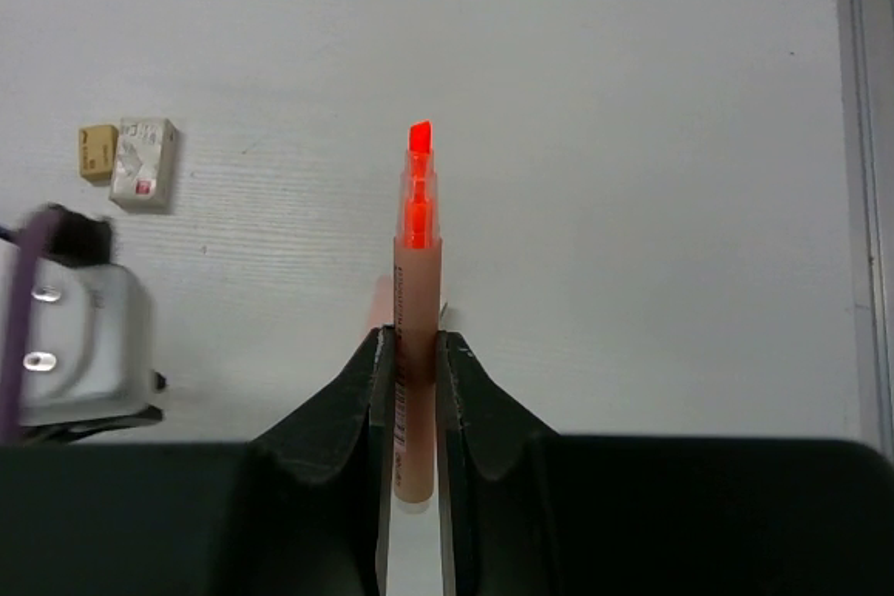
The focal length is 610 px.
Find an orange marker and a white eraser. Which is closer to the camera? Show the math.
Orange marker: at (417, 230), depth ~ 12.3 cm
White eraser: at (147, 141), depth ~ 37.2 cm
Depths: 12.3 < 37.2
Closer: orange marker
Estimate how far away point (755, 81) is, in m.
0.396
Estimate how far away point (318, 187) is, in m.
0.380
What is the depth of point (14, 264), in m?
0.171
